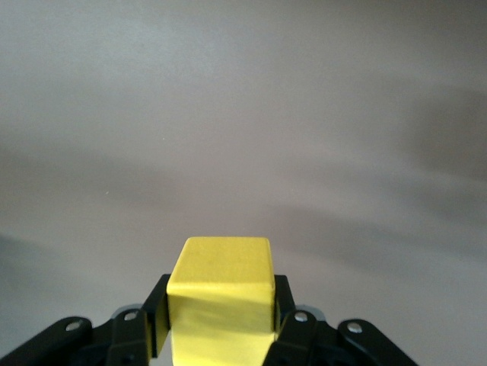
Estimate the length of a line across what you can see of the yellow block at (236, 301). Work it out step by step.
Real size ≈ 4.7 cm
Opposite edges: (168, 301), (273, 301)
Apparent size = 273 - 168 = 105 px
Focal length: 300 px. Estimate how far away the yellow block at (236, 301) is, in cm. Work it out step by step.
Distance = focal length * real size / apparent size = 300 * 4.7 / 105 = 13.4 cm
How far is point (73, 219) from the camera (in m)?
0.421
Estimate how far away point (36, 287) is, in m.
0.457
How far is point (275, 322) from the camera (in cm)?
13.4
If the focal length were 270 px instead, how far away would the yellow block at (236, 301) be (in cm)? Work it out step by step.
Distance = focal length * real size / apparent size = 270 * 4.7 / 105 = 12.1 cm
